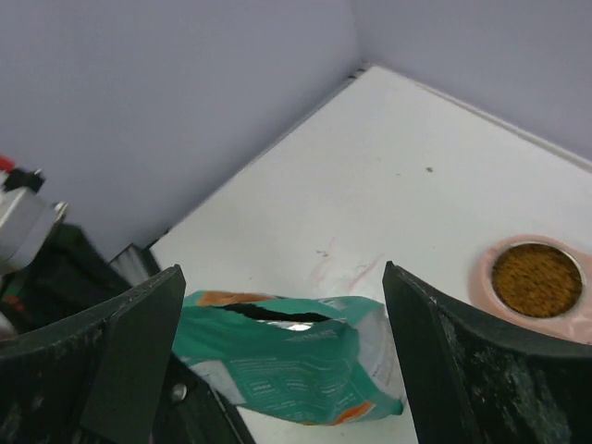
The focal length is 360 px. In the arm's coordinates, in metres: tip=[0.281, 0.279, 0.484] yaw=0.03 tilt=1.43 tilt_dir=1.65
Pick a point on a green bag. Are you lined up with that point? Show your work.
Green bag: at (305, 361)
Where the gripper would land if lowered vertically: (392, 396)
Error right in the picture ≈ -0.053 m
Error up in the picture ≈ 0.006 m
Picture right, in the arm's axes = (cos(yaw), sin(yaw)) = (cos(0.03), sin(0.03)) = (1.000, 0.030)
Picture up, in the arm's axes = (-sin(yaw), cos(yaw)) = (-0.030, 1.000)
Move = error right × picture right + error up × picture up = -0.053 × (1.000, 0.030) + 0.006 × (-0.030, 1.000) = (-0.053, 0.004) m
New position = tip + move = (0.281, 0.279) + (-0.053, 0.004) = (0.228, 0.283) m
Distance to move = √((-0.053)² + 0.004²) = 0.053 m
Lined up (within 0.02 m)? 0.053 ≥ 0.02, so no
